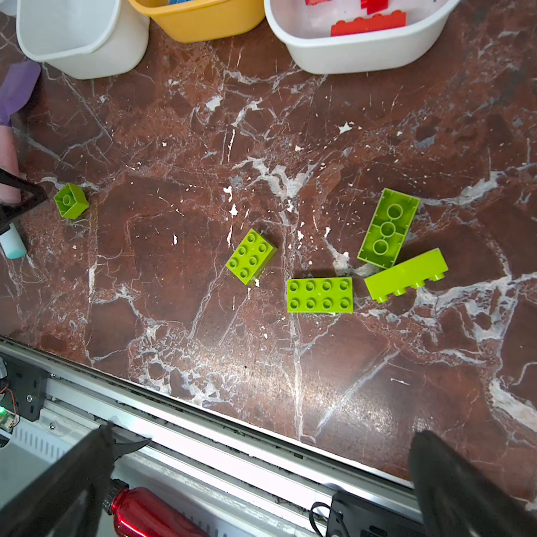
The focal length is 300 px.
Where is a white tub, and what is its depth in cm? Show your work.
Location: (385, 49)
Opposite edges: (277, 37), (437, 37)
Size in pixels = 437 - 277 = 160 px
Physical size: about 13.4 cm
Distance from the camera = focal length * physical size / size in pixels = 300 * 13.4 / 160 = 25.1 cm
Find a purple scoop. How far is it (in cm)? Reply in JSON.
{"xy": [22, 77], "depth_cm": 44.6}
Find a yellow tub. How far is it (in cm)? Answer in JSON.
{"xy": [192, 21], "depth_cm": 31.6}
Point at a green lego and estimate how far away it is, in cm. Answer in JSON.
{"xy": [398, 206], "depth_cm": 27.3}
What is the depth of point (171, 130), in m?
0.38
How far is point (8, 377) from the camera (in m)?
0.46
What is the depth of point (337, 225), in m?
0.31
